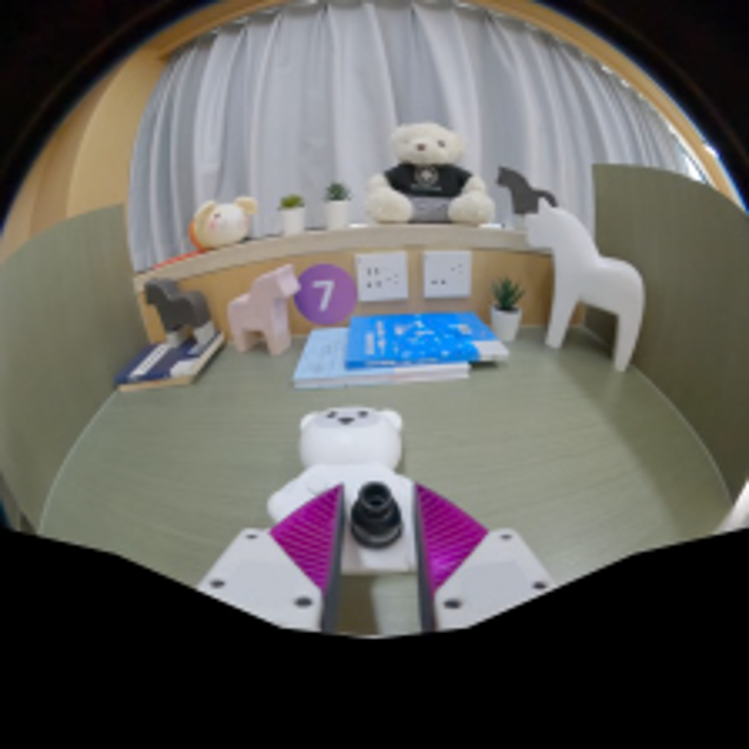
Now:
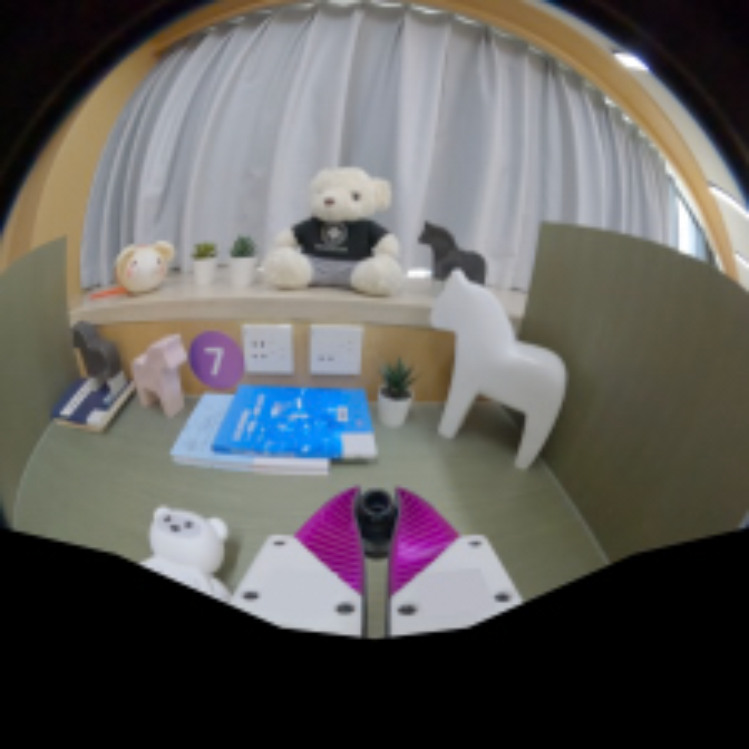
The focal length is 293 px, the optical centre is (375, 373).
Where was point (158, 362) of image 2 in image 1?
[269, 292]
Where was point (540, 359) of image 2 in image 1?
[622, 269]
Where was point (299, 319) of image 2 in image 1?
[412, 246]
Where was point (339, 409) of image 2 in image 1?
[459, 325]
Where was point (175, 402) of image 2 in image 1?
[283, 339]
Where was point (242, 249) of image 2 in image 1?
[337, 192]
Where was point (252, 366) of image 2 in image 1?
[366, 295]
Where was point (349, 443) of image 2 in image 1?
[483, 347]
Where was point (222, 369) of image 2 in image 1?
[332, 303]
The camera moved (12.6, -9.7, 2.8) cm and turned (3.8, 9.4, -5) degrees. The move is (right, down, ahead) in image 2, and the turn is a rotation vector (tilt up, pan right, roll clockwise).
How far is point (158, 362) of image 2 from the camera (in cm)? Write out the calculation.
Same point in image 1: (269, 292)
Lens distortion: too large to triangulate
Depth ≈ 37.7 cm
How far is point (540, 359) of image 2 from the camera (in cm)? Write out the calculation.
Same point in image 1: (622, 269)
Lens distortion: too large to triangulate
Depth ≈ 36.3 cm
